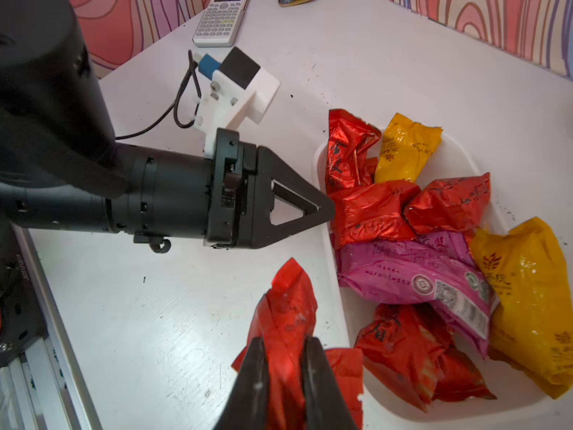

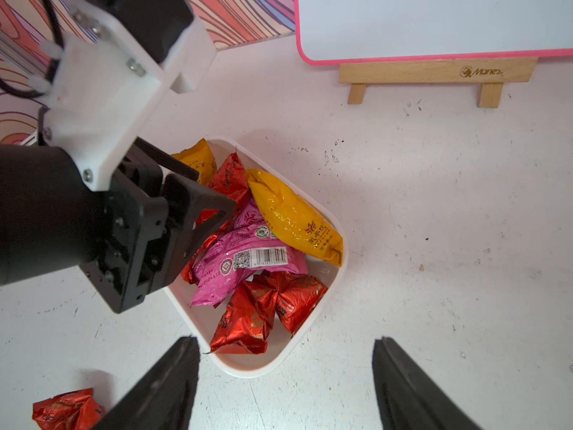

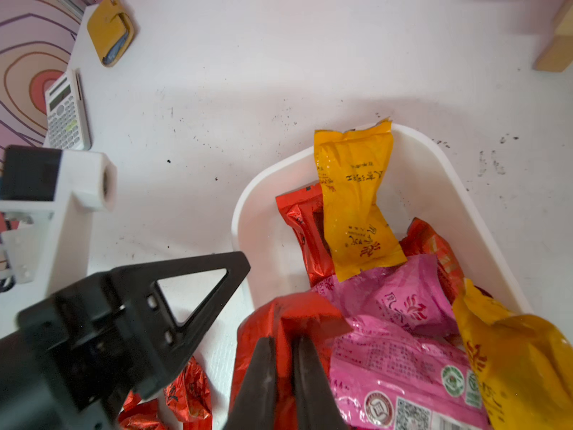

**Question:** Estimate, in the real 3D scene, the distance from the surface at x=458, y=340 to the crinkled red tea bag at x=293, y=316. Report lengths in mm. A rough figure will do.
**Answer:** 133 mm

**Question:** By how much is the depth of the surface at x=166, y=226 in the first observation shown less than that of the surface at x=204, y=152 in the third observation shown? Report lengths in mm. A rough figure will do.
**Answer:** 167 mm

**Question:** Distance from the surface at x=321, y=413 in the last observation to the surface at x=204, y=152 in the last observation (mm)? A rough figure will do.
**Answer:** 314 mm

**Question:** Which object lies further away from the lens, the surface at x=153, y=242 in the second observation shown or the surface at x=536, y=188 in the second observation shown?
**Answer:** The surface at x=536, y=188 in the second observation shown

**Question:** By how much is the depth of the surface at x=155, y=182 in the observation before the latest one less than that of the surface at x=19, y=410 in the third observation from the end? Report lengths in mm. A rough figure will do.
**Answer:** 115 mm

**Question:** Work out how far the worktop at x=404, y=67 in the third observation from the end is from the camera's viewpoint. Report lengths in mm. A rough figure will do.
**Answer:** 391 mm

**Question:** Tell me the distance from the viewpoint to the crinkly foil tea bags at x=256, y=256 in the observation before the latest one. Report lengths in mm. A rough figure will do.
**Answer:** 231 mm

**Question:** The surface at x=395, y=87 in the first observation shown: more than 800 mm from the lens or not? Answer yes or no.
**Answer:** No

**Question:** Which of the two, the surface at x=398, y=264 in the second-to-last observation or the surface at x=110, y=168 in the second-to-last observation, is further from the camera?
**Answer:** The surface at x=398, y=264 in the second-to-last observation

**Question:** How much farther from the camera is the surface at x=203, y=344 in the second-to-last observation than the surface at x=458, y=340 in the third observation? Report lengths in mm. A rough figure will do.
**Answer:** 72 mm

